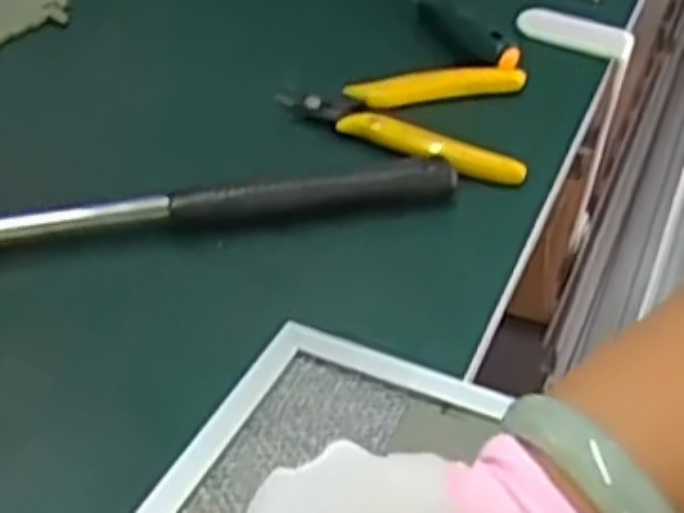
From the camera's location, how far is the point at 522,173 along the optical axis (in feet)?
1.677

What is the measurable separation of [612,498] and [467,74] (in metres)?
0.308

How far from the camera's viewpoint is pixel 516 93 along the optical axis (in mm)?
559

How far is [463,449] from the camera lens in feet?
1.314

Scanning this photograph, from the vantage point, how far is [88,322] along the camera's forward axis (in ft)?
1.471

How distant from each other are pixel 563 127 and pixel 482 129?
4.3cm

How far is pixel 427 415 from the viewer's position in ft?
1.336

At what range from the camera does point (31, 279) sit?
1.499 feet

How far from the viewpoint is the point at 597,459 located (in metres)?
0.284

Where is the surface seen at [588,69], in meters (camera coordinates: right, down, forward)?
(0.130, -0.100, 0.583)

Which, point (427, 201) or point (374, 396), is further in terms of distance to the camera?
point (427, 201)

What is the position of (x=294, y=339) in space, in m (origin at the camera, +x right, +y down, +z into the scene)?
(-0.019, 0.033, 0.434)

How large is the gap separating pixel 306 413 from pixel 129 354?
81 mm

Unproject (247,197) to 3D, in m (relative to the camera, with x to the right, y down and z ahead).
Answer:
(-0.042, -0.026, 0.475)

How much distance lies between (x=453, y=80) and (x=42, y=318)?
238 mm

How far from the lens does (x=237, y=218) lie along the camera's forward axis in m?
0.476

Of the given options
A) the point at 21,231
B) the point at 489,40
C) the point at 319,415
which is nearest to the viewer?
the point at 319,415

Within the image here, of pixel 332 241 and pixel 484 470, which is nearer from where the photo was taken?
pixel 484 470

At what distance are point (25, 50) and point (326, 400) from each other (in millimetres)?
283

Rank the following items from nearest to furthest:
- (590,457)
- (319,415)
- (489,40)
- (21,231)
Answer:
1. (590,457)
2. (319,415)
3. (21,231)
4. (489,40)

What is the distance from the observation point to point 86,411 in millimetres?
425

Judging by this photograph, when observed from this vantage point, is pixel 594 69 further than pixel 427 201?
Yes

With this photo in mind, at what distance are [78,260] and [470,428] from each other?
0.183m
